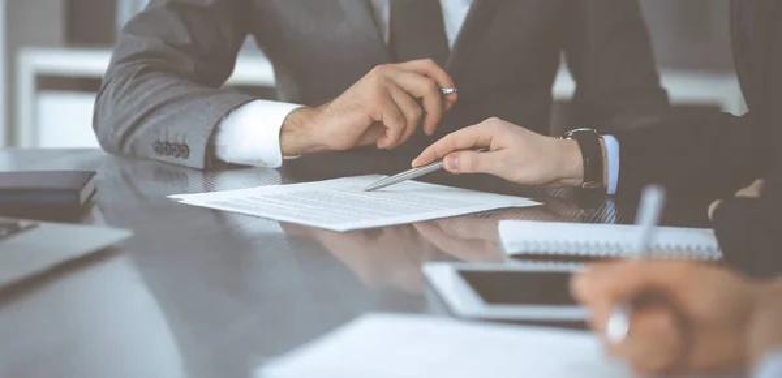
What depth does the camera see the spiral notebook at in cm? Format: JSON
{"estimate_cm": 116.4}
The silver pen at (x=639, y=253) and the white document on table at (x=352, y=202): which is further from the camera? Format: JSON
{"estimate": "white document on table"}
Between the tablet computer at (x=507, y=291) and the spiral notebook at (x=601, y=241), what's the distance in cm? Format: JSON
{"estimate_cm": 22.5}
